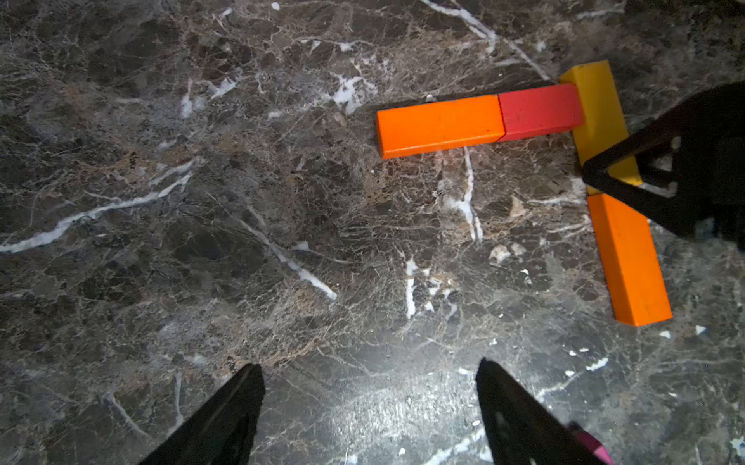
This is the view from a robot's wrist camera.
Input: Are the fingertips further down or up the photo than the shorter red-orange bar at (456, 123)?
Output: The fingertips are further down in the photo.
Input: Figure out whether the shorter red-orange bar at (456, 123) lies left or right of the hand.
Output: Relative to the end effector, the shorter red-orange bar at (456, 123) falls on the right.
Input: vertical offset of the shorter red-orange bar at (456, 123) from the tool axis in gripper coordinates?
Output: The TCP, moving up or down in the gripper frame to center on the shorter red-orange bar at (456, 123), needs to go 6.5 centimeters up.
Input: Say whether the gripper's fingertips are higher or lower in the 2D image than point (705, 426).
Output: In the 2D image, the gripper's fingertips appear higher than point (705, 426).
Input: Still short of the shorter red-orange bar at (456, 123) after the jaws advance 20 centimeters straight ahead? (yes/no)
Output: No.
